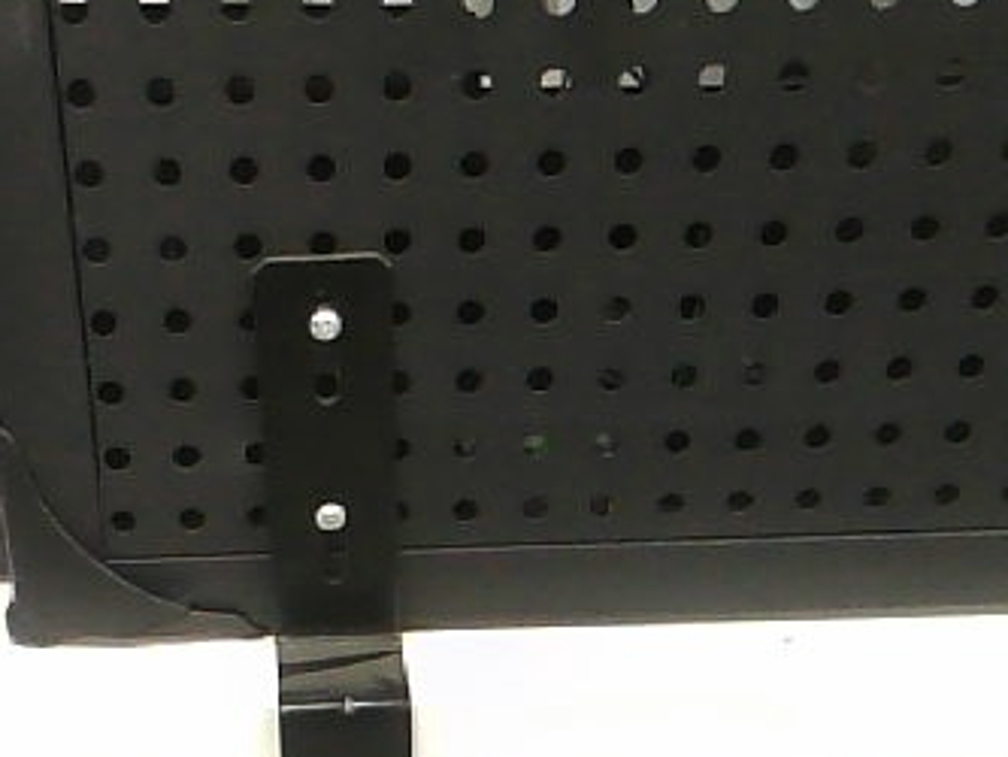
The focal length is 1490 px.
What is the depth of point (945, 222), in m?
0.32
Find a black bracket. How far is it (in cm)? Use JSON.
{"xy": [322, 307], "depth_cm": 32.1}
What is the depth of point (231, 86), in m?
0.31
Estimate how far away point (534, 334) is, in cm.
32.8
